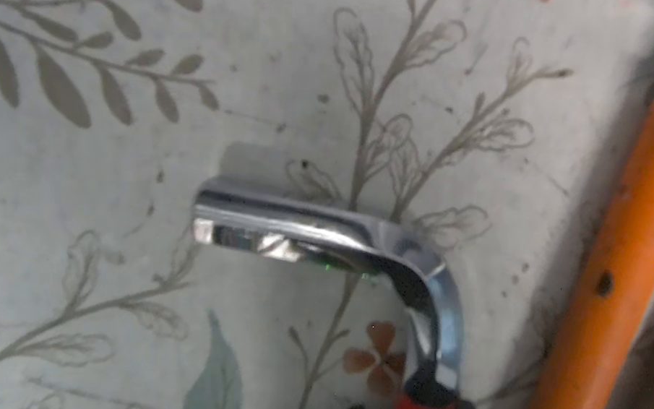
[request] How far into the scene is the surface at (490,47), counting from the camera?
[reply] Around 81 millimetres.
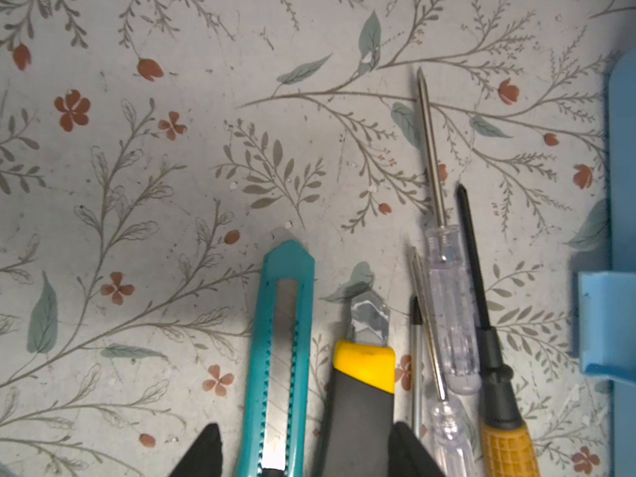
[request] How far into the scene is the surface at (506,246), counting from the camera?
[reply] Around 171 millimetres.
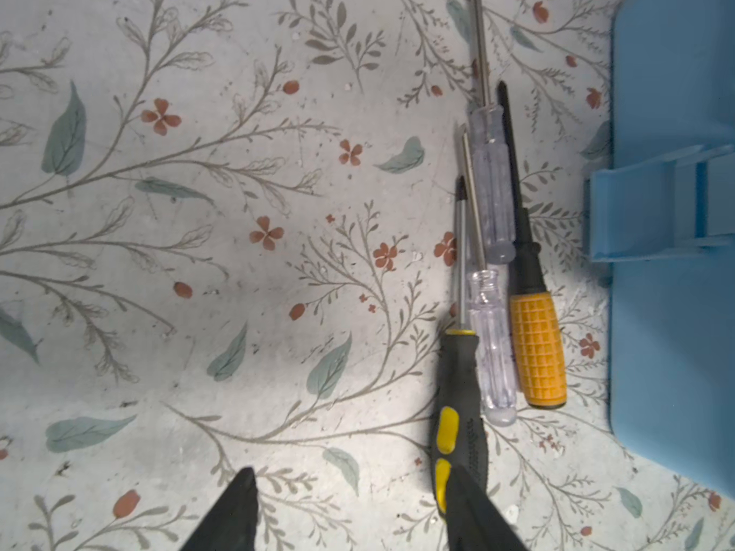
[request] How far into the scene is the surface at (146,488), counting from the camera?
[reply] Around 145 millimetres.
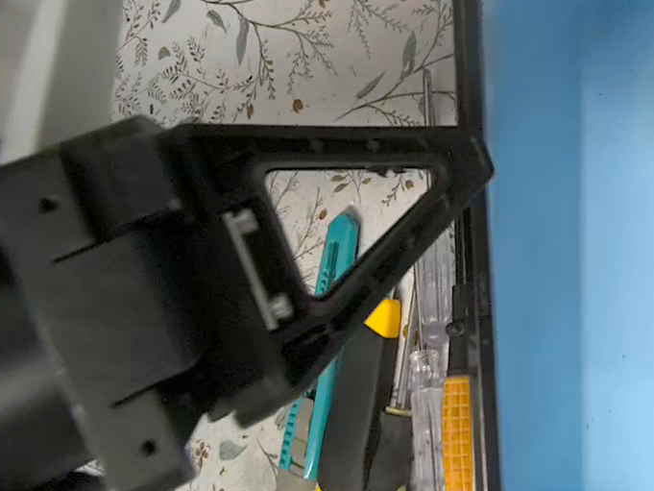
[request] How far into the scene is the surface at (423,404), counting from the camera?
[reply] Around 328 millimetres.
